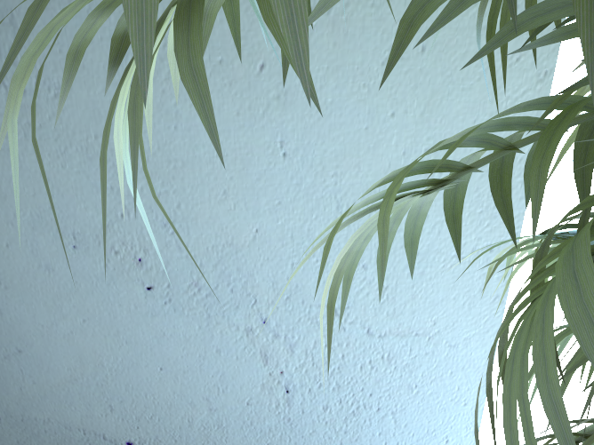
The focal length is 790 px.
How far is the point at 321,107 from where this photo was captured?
1327 mm

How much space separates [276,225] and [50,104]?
445mm

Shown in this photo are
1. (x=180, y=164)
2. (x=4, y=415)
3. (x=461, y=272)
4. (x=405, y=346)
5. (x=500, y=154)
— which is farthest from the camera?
(x=4, y=415)

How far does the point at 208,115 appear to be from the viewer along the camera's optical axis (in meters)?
0.25

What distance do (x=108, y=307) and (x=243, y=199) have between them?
382 mm

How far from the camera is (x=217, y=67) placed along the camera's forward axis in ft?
4.22

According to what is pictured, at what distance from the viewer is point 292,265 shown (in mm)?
1524

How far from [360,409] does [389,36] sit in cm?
88

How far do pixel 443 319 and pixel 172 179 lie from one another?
0.62m

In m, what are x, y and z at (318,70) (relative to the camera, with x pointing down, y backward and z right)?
(-0.25, -1.29, 0.04)

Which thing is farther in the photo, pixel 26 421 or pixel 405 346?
pixel 26 421

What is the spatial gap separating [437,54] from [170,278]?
0.67m

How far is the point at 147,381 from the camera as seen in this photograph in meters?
1.71

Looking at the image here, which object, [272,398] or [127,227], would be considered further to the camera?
[272,398]

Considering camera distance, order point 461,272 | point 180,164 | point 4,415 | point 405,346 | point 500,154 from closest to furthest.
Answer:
point 500,154, point 180,164, point 461,272, point 405,346, point 4,415

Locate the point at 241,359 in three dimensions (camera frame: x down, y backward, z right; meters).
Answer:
(0.29, -1.67, -0.12)

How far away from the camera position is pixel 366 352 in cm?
166

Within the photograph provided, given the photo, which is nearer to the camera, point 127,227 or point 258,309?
point 127,227

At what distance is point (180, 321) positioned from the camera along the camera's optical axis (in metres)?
1.61

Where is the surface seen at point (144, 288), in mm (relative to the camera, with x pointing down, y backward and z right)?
(129, -1561, -298)

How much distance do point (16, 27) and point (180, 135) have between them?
1.00 ft

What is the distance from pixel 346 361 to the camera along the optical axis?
5.49 feet

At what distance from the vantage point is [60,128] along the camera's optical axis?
4.45ft
